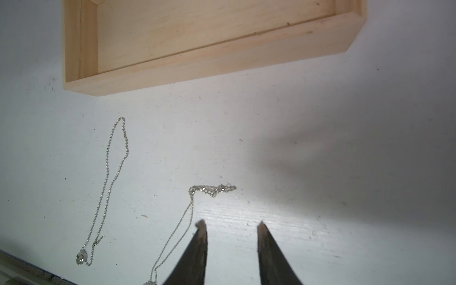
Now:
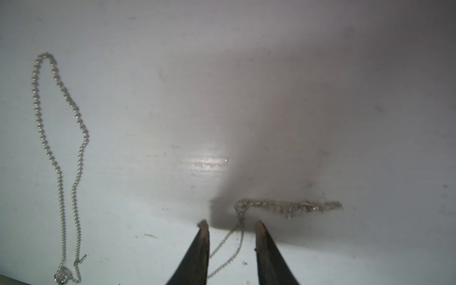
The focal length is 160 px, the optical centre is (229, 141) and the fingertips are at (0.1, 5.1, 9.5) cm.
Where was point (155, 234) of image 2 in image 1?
[147, 214]
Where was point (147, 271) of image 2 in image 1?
[137, 248]
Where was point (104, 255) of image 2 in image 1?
[113, 236]
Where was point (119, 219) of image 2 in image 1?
[130, 204]
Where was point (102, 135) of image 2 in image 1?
[134, 152]
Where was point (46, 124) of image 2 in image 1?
[111, 147]
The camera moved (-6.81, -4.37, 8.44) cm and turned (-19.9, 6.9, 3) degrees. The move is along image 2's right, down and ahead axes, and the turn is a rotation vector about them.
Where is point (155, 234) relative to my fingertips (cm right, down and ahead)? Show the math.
In image 1: (147, 214)
Lens distortion: small
Without the rotation = (147, 214) rotated by (19.9, -6.9, -3) degrees = (133, 161)
Parallax in y = 161 - 234 = -73 px
Pixels from centre = 161 - 141 = 20 px
Depth = (focal length * move down - pixels from centre * move ahead) / parallax = (160 * (-4.37) - 20 * 8.44) / (-73) = (-699.2 - 168.8) / (-73) = -868 / (-73) = 11.9 cm
Right of the camera ≈ -5.5 cm
Down from the camera ≈ 6.4 cm
Offset = (right, down, depth) - fingertips = (-5.5, 6.4, 11.9) - (0.1, 5.1, 9.5) = (-5.6, 1.3, 2.4) cm
Would closing now pinch that exact spot? no
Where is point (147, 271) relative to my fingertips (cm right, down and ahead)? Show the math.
In image 1: (137, 248)
Lens distortion: small
Without the rotation = (137, 248) rotated by (19.9, -6.9, -3) degrees = (131, 189)
Parallax in y = 189 - 271 = -82 px
Pixels from centre = 189 - 141 = 48 px
Depth = (focal length * move down - pixels from centre * move ahead) / parallax = (160 * (-4.37) - 48 * 8.44) / (-82) = (-699.2 - 405.12) / (-82) = -1104.32 / (-82) = 13.5 cm
Right of the camera ≈ -7.0 cm
Down from the camera ≈ 10.3 cm
Offset = (right, down, depth) - fingertips = (-7.0, 10.3, 13.5) - (0.1, 5.1, 9.5) = (-7.1, 5.2, 4.0) cm
Would closing now pinch that exact spot? no
